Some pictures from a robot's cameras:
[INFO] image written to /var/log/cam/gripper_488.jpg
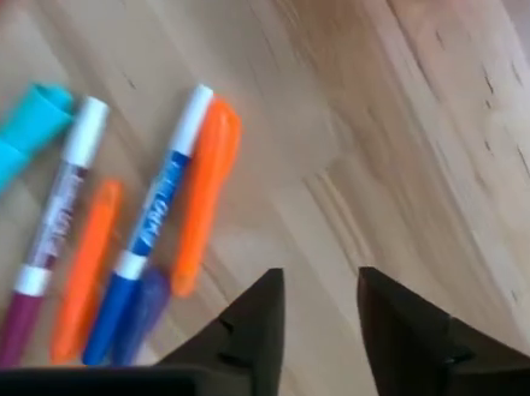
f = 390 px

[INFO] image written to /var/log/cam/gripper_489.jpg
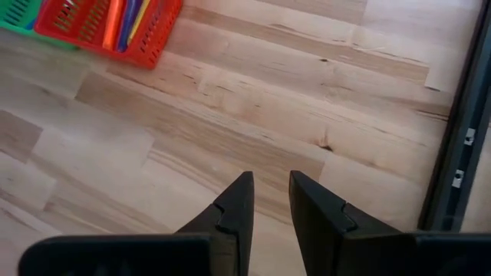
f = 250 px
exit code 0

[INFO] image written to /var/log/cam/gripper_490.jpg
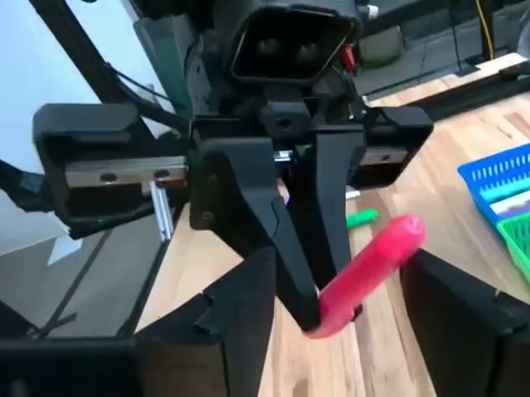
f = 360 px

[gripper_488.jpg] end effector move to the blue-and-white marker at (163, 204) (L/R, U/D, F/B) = left by 6.4cm, up by 0.2cm, forward by 6.4cm
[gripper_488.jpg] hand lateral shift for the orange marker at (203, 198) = left by 4.7cm
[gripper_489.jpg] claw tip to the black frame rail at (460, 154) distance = 18.1cm
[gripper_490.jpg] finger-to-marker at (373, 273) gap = 1.2cm
